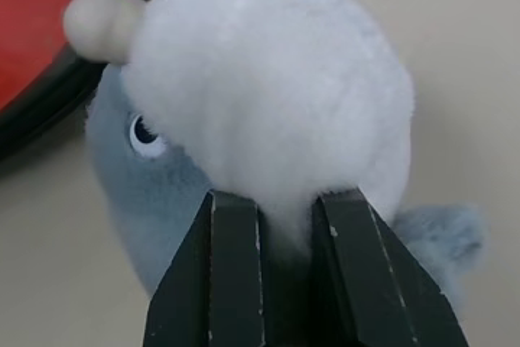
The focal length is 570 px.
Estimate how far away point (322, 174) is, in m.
0.082
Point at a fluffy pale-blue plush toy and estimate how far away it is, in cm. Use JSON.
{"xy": [253, 83], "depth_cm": 8.5}
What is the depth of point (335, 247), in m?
0.072
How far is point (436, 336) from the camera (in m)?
0.063
